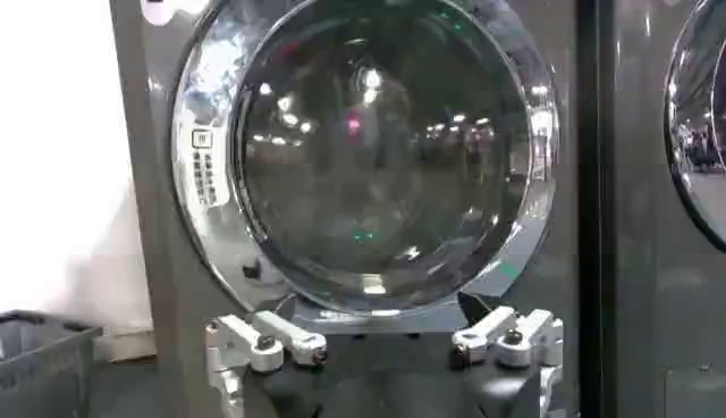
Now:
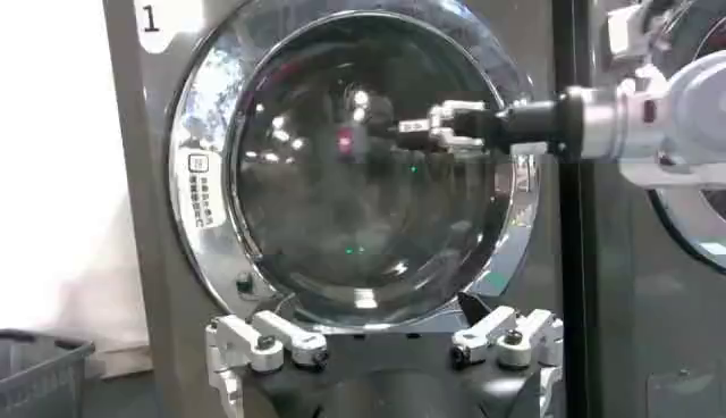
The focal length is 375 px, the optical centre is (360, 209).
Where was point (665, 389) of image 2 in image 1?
[684, 386]
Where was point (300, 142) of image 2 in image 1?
[307, 124]
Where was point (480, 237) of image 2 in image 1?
[493, 226]
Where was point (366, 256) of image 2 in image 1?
[375, 241]
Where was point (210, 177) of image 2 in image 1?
[214, 154]
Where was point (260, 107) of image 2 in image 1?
[265, 86]
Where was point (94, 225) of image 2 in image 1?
[102, 208]
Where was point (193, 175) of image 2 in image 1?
[196, 152]
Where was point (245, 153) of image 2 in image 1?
[250, 133]
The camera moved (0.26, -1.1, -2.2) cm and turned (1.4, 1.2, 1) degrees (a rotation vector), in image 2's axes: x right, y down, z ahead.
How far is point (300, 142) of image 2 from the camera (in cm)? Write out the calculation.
In image 1: (307, 124)
Lens distortion: small
With the camera's turn undone = (307, 124) rotated by (-1.4, -1.2, -1) degrees = (298, 134)
Parallax in y = 134 - 142 = -8 px, too small to triangulate
Estimated depth: about 56.2 cm
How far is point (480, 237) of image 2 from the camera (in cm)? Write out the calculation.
In image 1: (493, 226)
Lens distortion: small
With the camera's turn undone = (493, 226) rotated by (-1.4, -1.2, -1) degrees = (485, 233)
Parallax in x = 485 - 480 = 5 px, too small to triangulate
Estimated depth: about 57.5 cm
